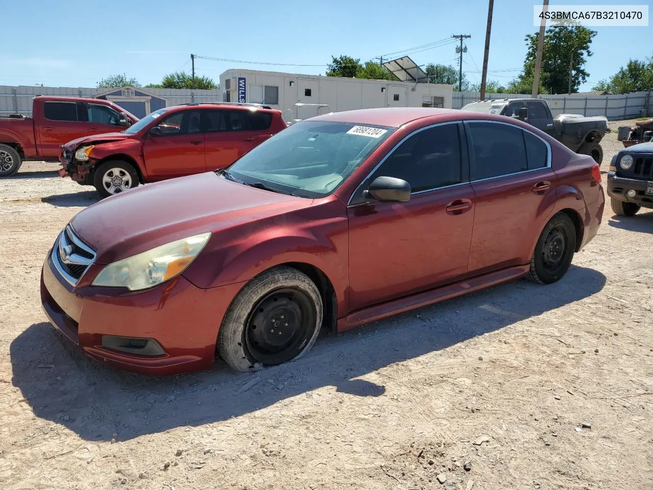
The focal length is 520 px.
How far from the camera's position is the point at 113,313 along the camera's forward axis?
287 cm

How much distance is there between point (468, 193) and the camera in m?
4.12

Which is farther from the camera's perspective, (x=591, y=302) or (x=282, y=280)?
(x=591, y=302)

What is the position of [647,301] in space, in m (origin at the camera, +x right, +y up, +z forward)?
(2.89, -0.51, 4.71)

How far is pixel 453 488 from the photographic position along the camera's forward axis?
2.38 meters

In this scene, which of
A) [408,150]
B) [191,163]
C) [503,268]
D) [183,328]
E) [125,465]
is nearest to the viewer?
[125,465]

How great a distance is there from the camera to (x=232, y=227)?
10.1ft

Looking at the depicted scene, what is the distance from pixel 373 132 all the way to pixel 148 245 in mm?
1859

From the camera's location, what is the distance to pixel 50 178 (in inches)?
490

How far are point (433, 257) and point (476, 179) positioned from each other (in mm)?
790

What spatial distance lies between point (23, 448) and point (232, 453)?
3.33 ft

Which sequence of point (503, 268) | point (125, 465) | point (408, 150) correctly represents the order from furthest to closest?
1. point (503, 268)
2. point (408, 150)
3. point (125, 465)

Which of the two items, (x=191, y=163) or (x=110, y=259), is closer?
(x=110, y=259)

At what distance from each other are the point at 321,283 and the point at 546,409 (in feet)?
5.11

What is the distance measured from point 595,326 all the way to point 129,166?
7.99 metres

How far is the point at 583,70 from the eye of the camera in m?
63.3

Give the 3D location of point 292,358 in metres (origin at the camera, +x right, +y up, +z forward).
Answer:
(-0.22, -0.75, 3.43)

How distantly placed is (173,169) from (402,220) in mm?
6941

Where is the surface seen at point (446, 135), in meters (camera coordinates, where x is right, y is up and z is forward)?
(0.95, 0.86, 4.12)

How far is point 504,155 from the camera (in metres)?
4.52

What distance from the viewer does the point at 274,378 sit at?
323 cm

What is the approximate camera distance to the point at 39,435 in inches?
104

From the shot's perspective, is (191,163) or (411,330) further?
(191,163)
